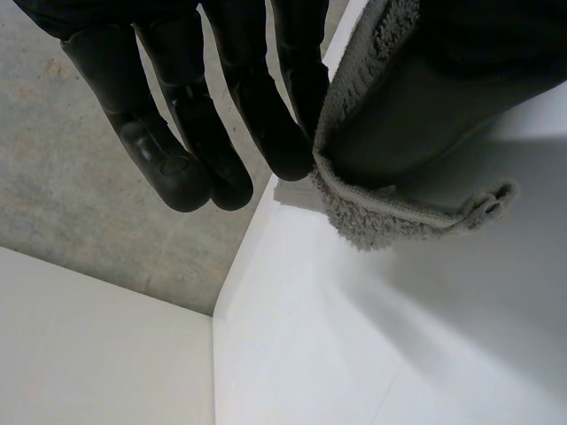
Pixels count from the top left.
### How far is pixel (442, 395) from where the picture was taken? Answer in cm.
13.2 cm

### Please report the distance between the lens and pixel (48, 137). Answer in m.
0.593 m

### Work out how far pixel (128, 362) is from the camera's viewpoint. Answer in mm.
455 mm

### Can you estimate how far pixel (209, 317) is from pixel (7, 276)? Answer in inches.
13.1 in

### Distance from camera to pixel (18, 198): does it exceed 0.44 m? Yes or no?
yes

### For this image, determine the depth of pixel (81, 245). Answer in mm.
633 mm

